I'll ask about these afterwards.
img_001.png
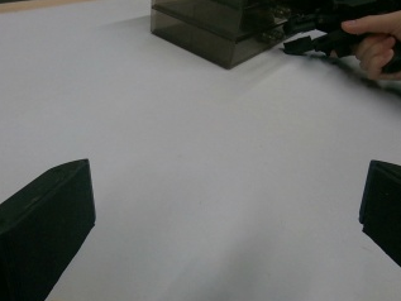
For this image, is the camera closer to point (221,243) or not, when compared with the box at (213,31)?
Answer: yes
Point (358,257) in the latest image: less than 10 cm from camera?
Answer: no
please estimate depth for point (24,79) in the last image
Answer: 25.8 cm
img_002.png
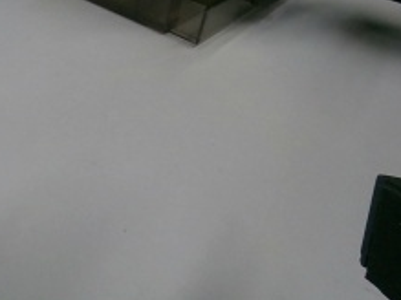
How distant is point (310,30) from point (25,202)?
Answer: 32.6 cm
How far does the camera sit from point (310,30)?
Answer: 40.6 cm
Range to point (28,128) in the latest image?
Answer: 21.2 cm
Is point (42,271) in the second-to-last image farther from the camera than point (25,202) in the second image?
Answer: no
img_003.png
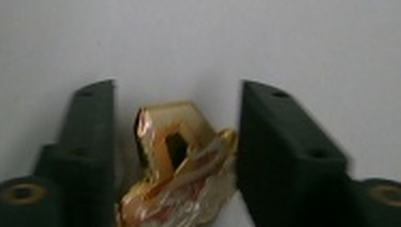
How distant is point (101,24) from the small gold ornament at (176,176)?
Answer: 4.5 cm
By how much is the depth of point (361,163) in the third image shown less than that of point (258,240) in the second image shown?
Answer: 6.4 cm
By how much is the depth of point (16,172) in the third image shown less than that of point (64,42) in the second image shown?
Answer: 17.6 cm
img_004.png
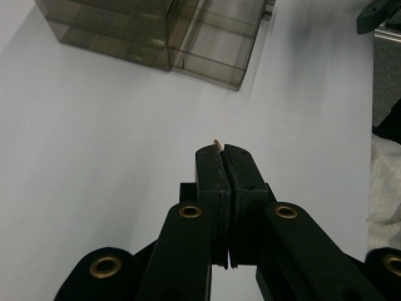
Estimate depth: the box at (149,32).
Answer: 25.4 cm
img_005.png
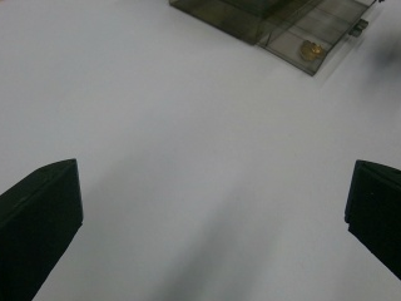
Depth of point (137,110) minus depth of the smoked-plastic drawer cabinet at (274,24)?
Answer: -9.2 cm
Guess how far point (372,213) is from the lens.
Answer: 8.2 cm
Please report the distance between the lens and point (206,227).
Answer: 19.0 cm
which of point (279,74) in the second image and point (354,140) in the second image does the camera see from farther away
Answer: point (279,74) in the second image
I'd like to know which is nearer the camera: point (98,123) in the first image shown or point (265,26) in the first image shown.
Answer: point (98,123) in the first image shown
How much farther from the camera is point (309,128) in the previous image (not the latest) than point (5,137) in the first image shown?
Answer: 8.4 cm
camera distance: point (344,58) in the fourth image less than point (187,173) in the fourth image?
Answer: no
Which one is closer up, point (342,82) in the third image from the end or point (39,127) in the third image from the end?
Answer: point (39,127) in the third image from the end
